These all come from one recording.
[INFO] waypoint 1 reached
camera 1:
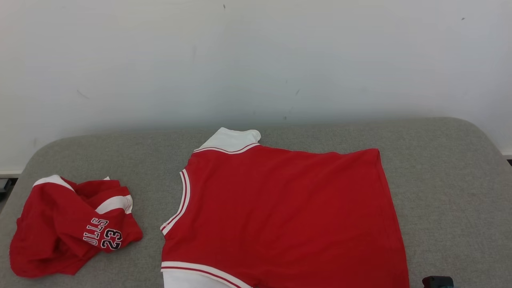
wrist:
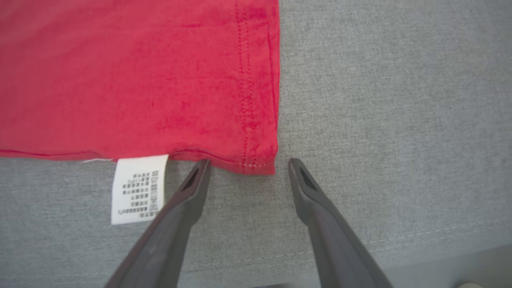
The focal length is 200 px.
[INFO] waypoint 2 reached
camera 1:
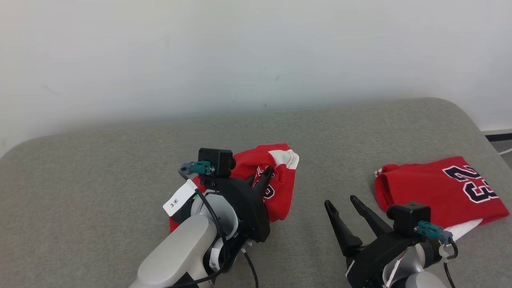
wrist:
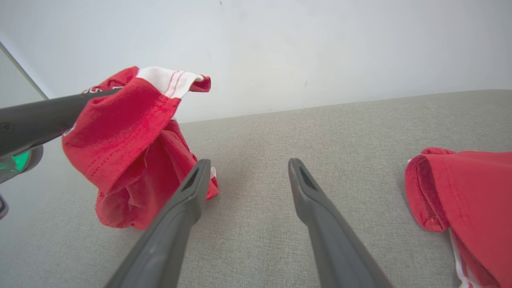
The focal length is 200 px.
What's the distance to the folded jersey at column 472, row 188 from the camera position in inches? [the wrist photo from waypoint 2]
Looks like 6.5 inches.
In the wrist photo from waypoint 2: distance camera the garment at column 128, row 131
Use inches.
The garment at column 128, row 131 sits about 5.2 inches away.
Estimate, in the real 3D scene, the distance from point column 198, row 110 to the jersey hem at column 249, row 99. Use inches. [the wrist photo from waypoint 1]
That's roughly 1.2 inches.
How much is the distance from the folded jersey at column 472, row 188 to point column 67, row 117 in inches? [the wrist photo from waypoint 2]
~12.7 inches
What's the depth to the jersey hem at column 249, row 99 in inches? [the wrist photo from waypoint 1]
That's 4.3 inches.
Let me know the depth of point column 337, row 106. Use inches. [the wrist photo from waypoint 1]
Point column 337, row 106 sits about 4.4 inches away.
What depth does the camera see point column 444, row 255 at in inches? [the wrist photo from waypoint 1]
4.2 inches from the camera.
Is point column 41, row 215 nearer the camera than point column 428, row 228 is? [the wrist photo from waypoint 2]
no
